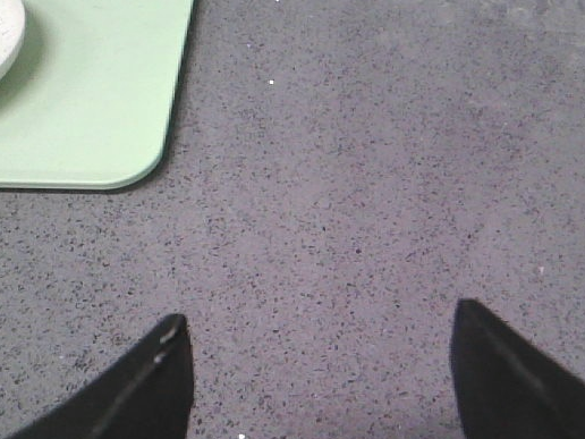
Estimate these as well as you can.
Of point x=79, y=418 and point x=51, y=135, the more remote from the camera is point x=51, y=135.
The range from the camera to point x=16, y=410 is 11.5 inches.
Measured from the camera, point x=488, y=155 is 15.6 inches away.
Looking through the camera, point x=15, y=18 is about 17.6 inches away.
From the viewpoint of this photo, point x=465, y=352 is 4.1 inches away.
